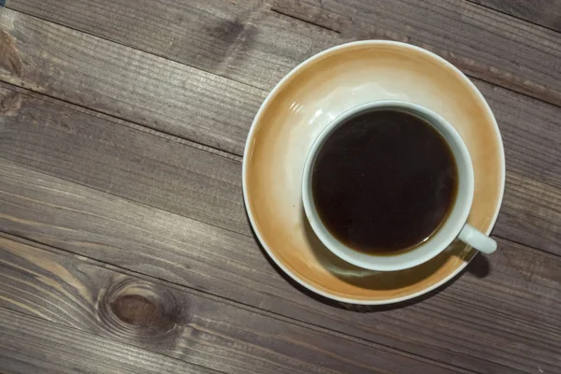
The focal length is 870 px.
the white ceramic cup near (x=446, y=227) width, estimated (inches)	3.5
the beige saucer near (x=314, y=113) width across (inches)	5.8
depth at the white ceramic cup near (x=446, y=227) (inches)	18.6
